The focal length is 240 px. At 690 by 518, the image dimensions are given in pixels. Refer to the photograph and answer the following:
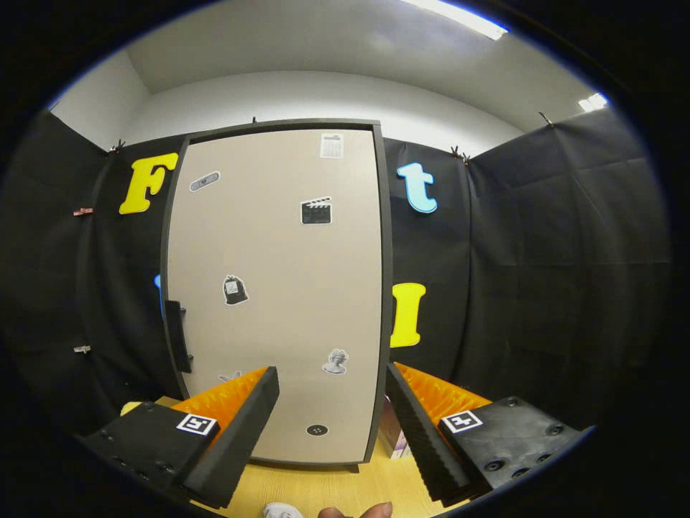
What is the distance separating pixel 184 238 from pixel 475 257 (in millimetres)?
988

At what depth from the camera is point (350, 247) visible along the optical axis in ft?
1.197

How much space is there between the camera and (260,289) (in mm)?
351

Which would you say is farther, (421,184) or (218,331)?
(421,184)

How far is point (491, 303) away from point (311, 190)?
0.862m

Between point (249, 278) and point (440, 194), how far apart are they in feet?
2.717

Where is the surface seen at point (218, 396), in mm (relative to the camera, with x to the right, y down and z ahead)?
(-67, 84, 92)

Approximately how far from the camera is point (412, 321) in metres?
0.847

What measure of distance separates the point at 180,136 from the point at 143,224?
49.1 cm

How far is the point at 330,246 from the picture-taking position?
14.29 inches

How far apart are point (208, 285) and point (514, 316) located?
0.959 m

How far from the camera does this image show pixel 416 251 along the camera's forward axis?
855 mm

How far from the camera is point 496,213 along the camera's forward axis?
2.682 ft

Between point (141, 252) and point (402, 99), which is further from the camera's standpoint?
point (402, 99)

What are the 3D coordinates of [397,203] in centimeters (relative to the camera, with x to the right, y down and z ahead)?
(19.6, -24.0, 84.8)

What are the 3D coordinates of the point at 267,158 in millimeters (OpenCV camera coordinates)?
(-133, -205, 367)

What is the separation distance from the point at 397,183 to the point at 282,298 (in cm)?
70.3

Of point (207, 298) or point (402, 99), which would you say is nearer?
point (207, 298)

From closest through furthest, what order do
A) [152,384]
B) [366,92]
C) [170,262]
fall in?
[170,262] < [152,384] < [366,92]

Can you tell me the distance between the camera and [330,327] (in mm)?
355

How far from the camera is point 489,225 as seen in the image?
83.8 cm

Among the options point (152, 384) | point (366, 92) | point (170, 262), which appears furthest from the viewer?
point (366, 92)

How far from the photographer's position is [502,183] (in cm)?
77.0
